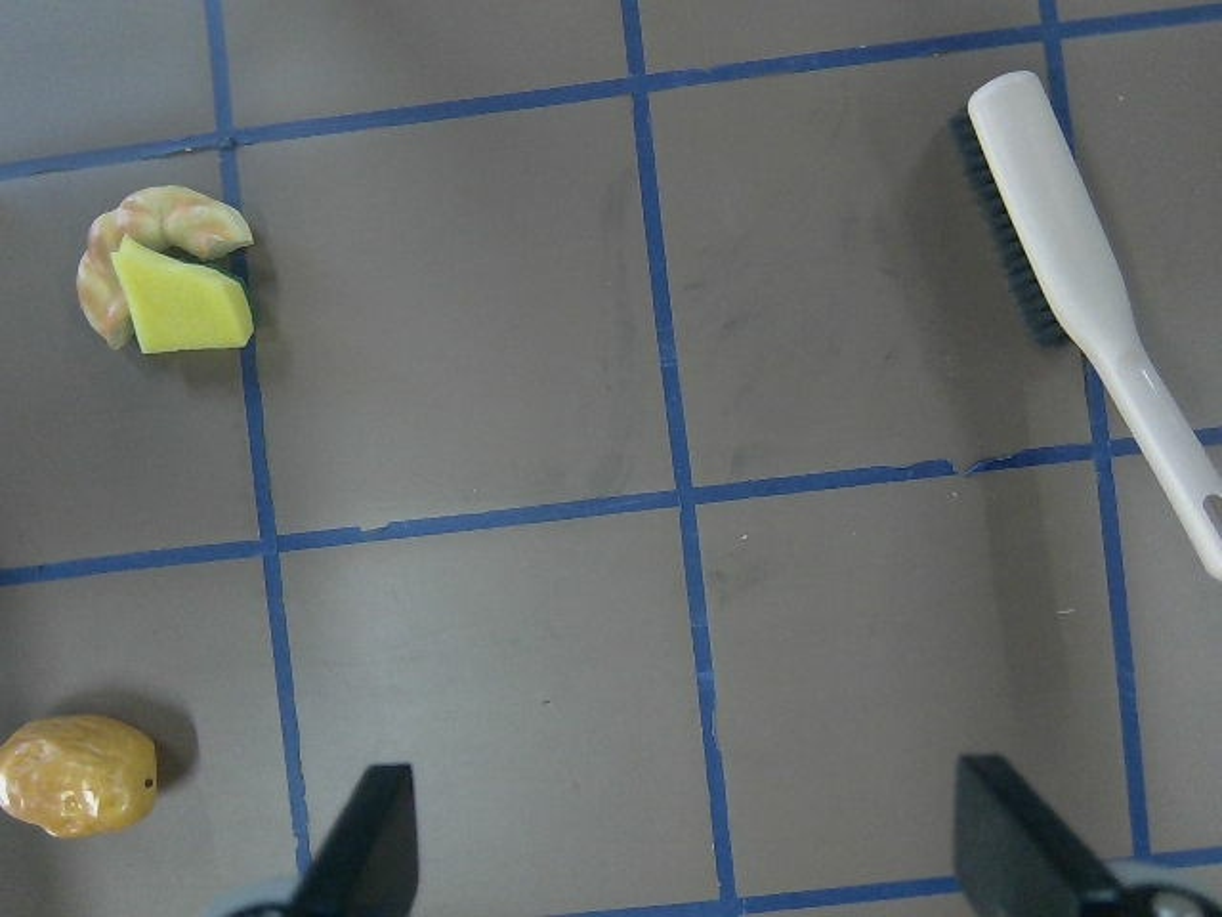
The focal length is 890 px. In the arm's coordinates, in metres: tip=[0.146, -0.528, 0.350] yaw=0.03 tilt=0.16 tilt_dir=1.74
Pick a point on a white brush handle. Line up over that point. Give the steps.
White brush handle: at (1051, 209)
Going straight down, the gripper lands at: (657, 596)
Gap right in the picture ≈ 0.206 m
Gap up in the picture ≈ 0.198 m
Picture right, in the arm's axes = (cos(yaw), sin(yaw)) = (cos(0.03), sin(0.03)) = (1.000, 0.030)
Picture up, in the arm's axes = (-sin(yaw), cos(yaw)) = (-0.030, 1.000)
Move = gap right * picture right + gap up * picture up = 0.206 * (1.000, 0.030) + 0.198 * (-0.030, 1.000) = (0.200, 0.204) m
Target = tip + move = (0.146, -0.528) + (0.200, 0.204) = (0.346, -0.324) m
Length of the move = sqrt(0.200^2 + 0.204^2) = 0.286 m
Lined up already (within 0.02 m)? 0.286 >= 0.02, so no
